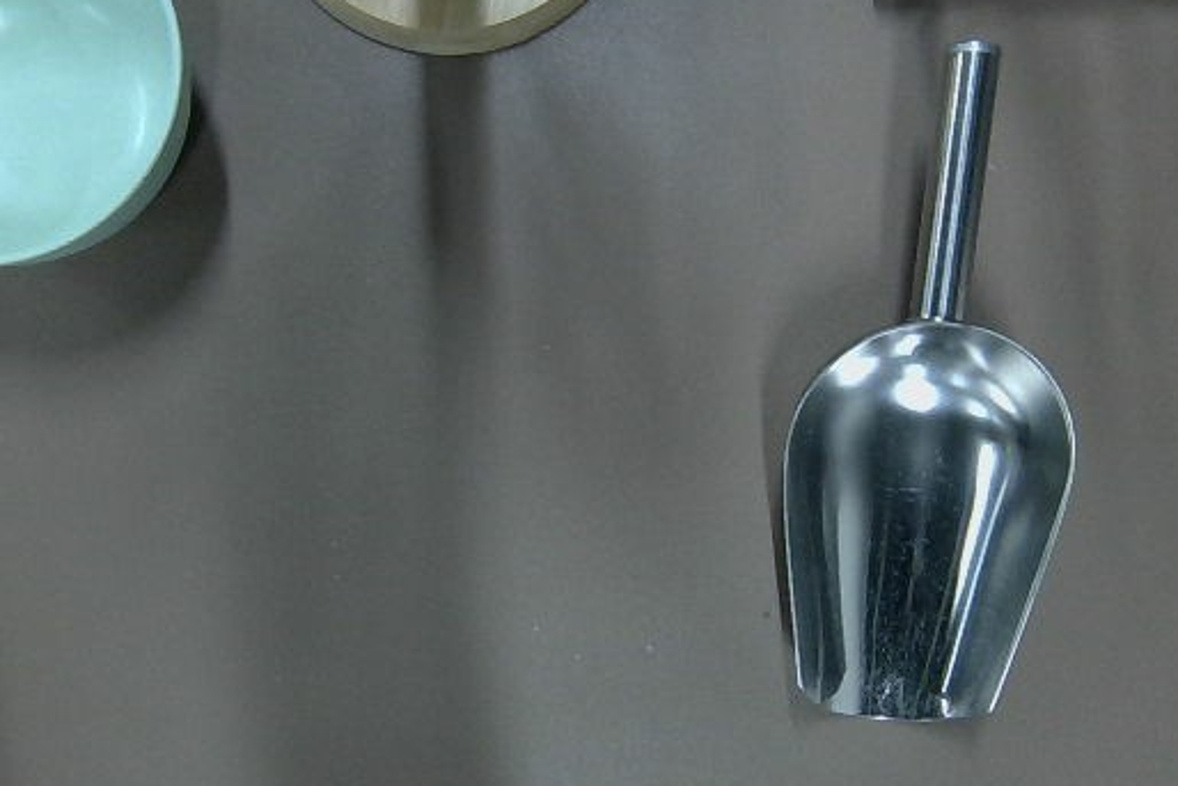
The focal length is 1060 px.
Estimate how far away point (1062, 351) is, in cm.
39.7
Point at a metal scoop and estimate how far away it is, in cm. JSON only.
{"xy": [929, 457], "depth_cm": 36.7}
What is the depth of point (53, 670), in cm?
40.0
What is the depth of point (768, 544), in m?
0.396
